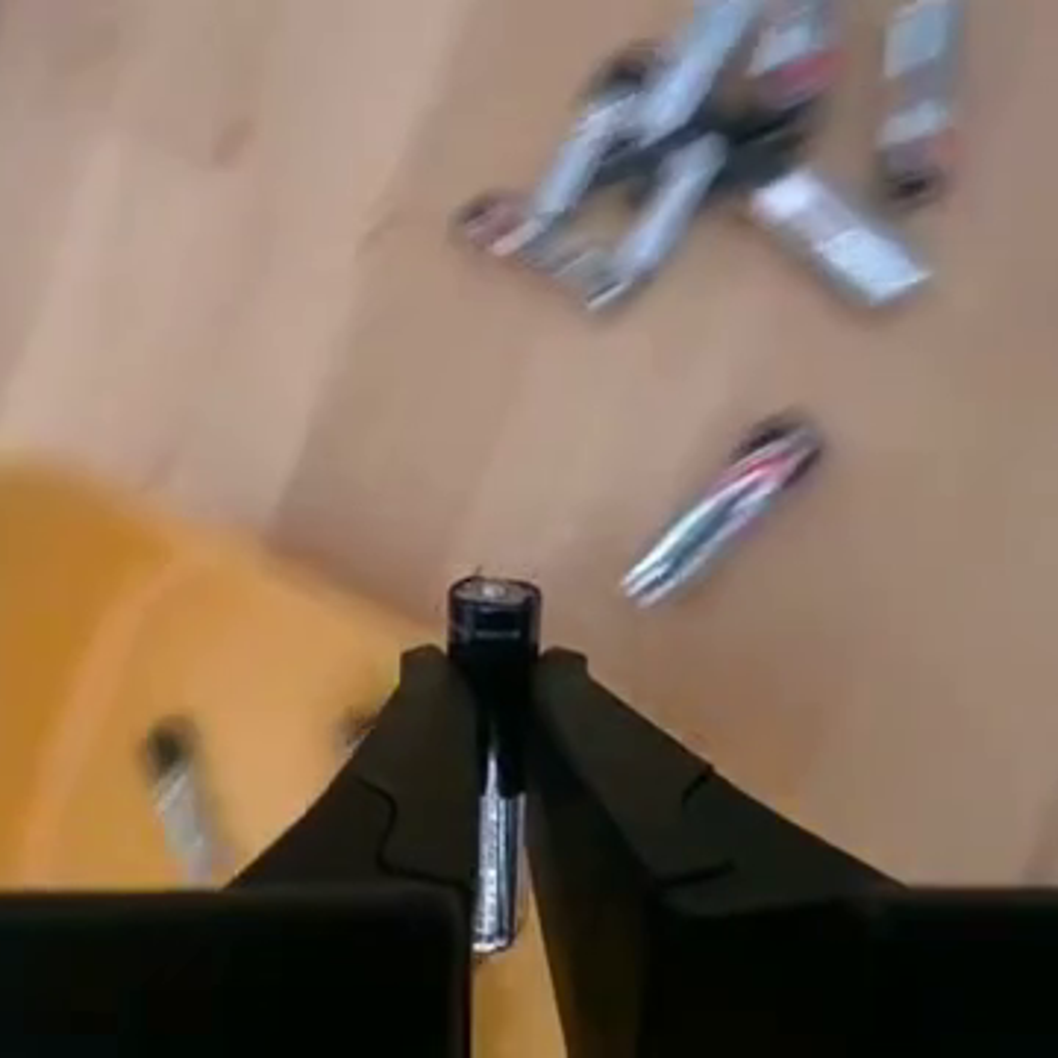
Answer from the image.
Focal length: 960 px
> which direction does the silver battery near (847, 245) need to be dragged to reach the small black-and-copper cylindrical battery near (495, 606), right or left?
left
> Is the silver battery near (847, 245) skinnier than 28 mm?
Yes.
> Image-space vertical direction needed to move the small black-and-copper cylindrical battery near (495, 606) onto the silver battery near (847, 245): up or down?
up
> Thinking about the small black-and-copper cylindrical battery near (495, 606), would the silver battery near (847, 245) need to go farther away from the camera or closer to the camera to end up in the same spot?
closer
